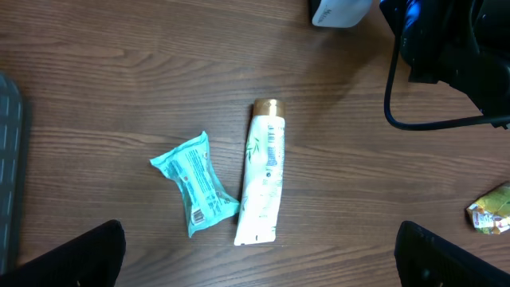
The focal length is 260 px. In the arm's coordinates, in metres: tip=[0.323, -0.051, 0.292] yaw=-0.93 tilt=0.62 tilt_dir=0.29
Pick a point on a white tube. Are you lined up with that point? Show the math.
White tube: at (264, 159)
Where the gripper would land, going straight down: (208, 191)
Offset right in the image ≈ 0.077 m
Offset up in the image ≈ 0.045 m
Image right, in the arm's axes = (cos(yaw), sin(yaw)) = (cos(-0.93), sin(-0.93)) = (0.598, -0.802)
Image up, in the arm's axes = (-sin(yaw), cos(yaw)) = (0.802, 0.598)
Move = offset right × image right + offset up × image up = 0.077 × (0.598, -0.802) + 0.045 × (0.802, 0.598) = (0.082, -0.035) m
Goal = tip + move = (0.323, -0.051) + (0.082, -0.035) = (0.405, -0.086) m
Length of the move = √(0.082² + (-0.035)²) = 0.089 m
Lined up (within 0.02 m)? 0.089 ≥ 0.02, so no
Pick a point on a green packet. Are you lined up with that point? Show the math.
Green packet: at (185, 164)
Where the gripper would land, going straight down: (208, 191)
Offset right in the image ≈ -0.031 m
Offset up in the image ≈ 0.035 m
Image right, in the arm's axes = (cos(yaw), sin(yaw)) = (cos(-0.93), sin(-0.93)) = (0.598, -0.802)
Image up, in the arm's axes = (-sin(yaw), cos(yaw)) = (0.802, 0.598)
Move = offset right × image right + offset up × image up = -0.031 × (0.598, -0.802) + 0.035 × (0.802, 0.598) = (0.010, 0.046) m
Goal = tip + move = (0.323, -0.051) + (0.010, 0.046) = (0.333, -0.005) m
Length of the move = √(0.010² + 0.046²) = 0.047 m
Lined up (within 0.02 m)? 0.047 ≥ 0.02, so no
